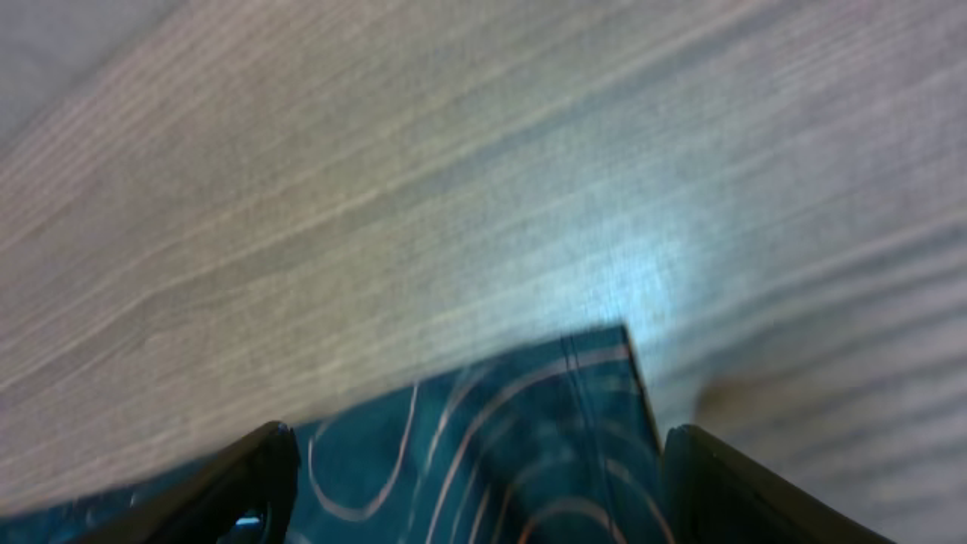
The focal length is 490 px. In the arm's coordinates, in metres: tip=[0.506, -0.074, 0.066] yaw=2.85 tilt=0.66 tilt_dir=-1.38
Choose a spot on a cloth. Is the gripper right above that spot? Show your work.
Cloth: at (502, 454)
Where the gripper would land: (553, 407)
Offset right in the image ≈ -0.018 m
Offset up in the image ≈ -0.017 m
Image right, in the arm's axes = (cos(yaw), sin(yaw)) = (cos(2.85), sin(2.85)) = (-0.958, 0.287)
Image up, in the arm's axes = (-sin(yaw), cos(yaw)) = (-0.287, -0.958)
Move = offset right × image right + offset up × image up = -0.018 × (-0.958, 0.287) + (-0.017) × (-0.287, -0.958) = (0.022, 0.011) m
Target = tip + move = (0.506, -0.074) + (0.022, 0.011) = (0.528, -0.063) m
Distance to move = √(0.022² + 0.011²) = 0.025 m
Lined up (within 0.02 m)? 0.025 ≥ 0.02, so no
